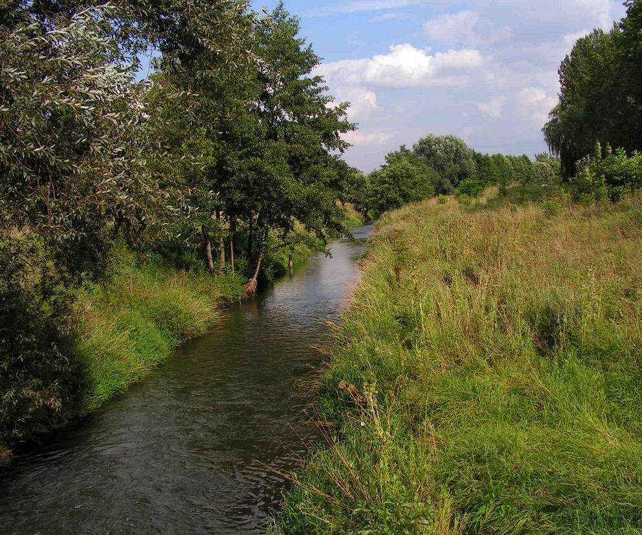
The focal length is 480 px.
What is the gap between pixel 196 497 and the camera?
243 inches

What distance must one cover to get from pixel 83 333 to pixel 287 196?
996 cm

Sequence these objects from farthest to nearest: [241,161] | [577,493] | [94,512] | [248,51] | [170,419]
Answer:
1. [241,161]
2. [170,419]
3. [248,51]
4. [94,512]
5. [577,493]

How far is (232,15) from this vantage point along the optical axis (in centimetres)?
670

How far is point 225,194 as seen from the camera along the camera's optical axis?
18.7 meters

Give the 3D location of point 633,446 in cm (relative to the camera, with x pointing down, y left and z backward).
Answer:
(155, -271, -414)

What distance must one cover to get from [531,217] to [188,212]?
12.1 meters

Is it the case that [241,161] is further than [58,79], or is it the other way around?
[241,161]

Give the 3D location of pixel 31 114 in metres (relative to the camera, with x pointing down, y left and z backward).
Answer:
(-1.36, 2.57, -4.23)

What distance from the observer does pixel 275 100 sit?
2012 centimetres

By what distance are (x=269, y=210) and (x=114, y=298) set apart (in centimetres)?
818

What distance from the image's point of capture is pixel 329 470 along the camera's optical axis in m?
4.99

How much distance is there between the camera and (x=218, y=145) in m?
17.7

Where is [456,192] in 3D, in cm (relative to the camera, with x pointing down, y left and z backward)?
(-837, -1518, -5344)

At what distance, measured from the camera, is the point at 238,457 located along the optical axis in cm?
714

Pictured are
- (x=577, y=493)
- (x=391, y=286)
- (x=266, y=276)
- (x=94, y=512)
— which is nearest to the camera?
(x=577, y=493)

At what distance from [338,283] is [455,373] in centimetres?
1600

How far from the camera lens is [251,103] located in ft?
65.2

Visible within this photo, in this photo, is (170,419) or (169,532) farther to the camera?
(170,419)

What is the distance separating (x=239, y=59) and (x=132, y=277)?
9.68 meters

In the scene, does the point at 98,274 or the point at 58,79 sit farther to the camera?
the point at 98,274

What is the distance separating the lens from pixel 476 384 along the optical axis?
19.1 feet

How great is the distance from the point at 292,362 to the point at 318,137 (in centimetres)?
1241
